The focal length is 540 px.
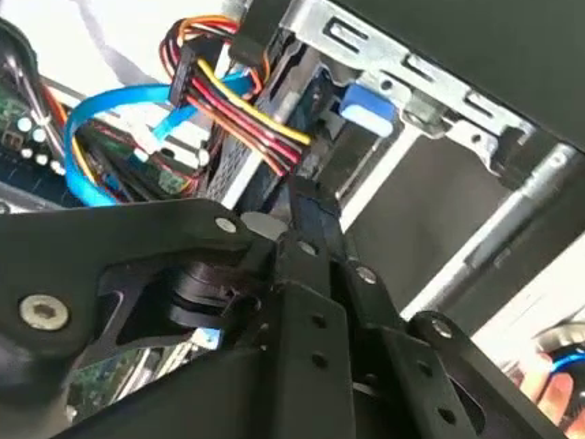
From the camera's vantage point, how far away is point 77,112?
180mm

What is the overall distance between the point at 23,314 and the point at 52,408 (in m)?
0.014

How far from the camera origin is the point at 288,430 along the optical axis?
0.224 ft

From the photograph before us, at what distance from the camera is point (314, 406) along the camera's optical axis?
7.5cm

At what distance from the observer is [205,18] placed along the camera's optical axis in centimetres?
19.0

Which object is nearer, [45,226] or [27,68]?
[45,226]

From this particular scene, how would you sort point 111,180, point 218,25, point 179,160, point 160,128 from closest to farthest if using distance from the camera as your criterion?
1. point 218,25
2. point 160,128
3. point 111,180
4. point 179,160

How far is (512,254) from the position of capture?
0.607 feet

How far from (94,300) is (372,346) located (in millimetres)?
55

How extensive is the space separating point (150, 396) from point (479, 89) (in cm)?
12.4

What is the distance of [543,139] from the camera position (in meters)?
0.168

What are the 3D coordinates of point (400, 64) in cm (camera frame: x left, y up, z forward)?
(-3.0, 4.3, 15.2)

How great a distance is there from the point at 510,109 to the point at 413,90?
3.0 cm

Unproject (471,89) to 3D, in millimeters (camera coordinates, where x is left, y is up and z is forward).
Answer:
(-51, 37, 157)

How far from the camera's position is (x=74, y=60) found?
1.028 feet

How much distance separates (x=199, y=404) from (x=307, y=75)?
12.9cm

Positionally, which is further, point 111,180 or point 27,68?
point 111,180

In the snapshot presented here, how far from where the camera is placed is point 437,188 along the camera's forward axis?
260 mm

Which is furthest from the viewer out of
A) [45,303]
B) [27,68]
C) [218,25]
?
[27,68]

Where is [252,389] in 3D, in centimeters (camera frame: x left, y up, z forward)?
(0.6, -2.6, 8.1)

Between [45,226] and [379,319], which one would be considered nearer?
[45,226]

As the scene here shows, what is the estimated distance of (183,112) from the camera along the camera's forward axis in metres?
0.261
